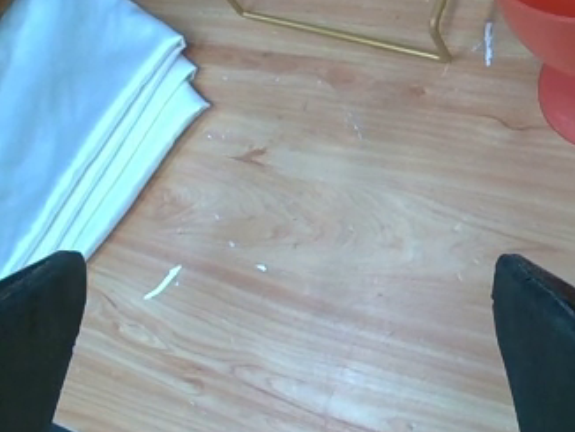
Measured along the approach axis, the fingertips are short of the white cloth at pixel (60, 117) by twenty-seven centimetres.
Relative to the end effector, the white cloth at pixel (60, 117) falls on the left.
